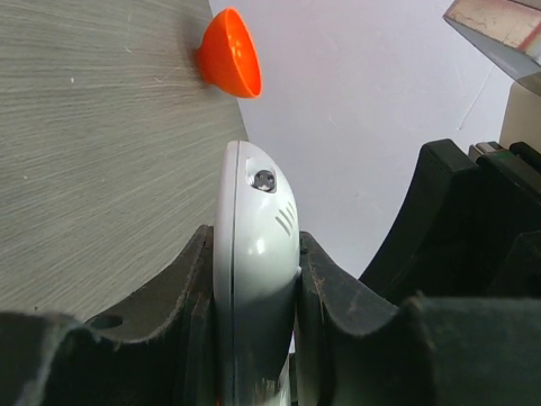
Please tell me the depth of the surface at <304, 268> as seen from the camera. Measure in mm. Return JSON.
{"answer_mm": 108}

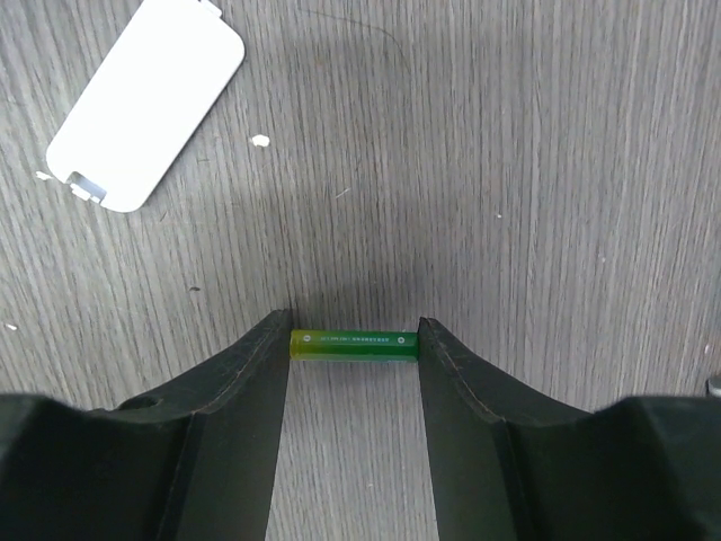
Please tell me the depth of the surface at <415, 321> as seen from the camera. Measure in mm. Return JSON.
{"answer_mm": 161}

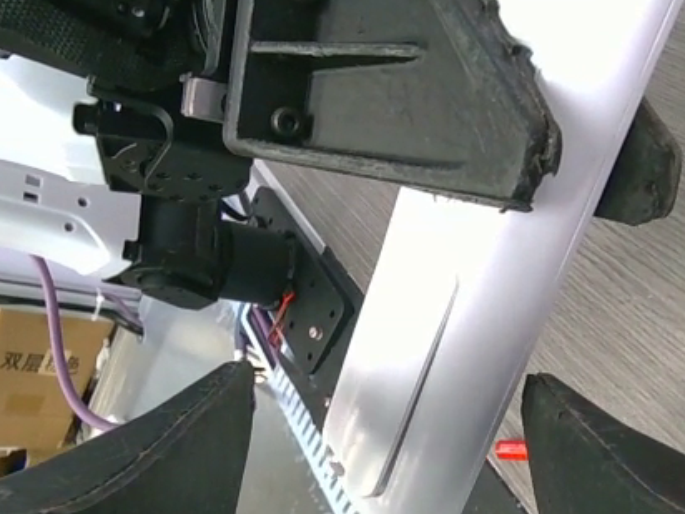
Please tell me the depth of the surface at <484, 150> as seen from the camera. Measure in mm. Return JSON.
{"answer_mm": 103}

